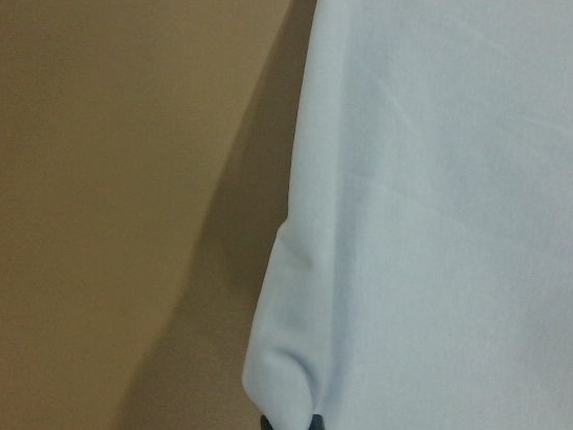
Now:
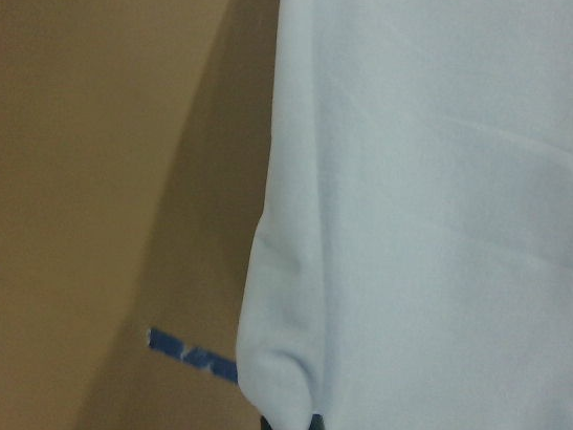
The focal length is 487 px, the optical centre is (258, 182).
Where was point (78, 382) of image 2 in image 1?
out of view
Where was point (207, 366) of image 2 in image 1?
out of view
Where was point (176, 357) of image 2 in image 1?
out of view
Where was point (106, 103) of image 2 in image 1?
[55, 204]
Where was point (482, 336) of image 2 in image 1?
out of view
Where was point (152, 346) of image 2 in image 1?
out of view
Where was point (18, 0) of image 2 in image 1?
out of view
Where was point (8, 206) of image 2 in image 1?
out of view
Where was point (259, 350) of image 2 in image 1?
moved
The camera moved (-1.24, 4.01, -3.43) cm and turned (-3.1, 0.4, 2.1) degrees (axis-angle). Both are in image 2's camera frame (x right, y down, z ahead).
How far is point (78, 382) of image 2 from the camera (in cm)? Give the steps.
In image 1: out of view, so can't triangulate
Estimated depth ≈ 23.6 cm
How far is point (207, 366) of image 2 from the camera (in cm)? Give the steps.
In image 1: out of view, so can't triangulate
Estimated depth ≈ 24.1 cm
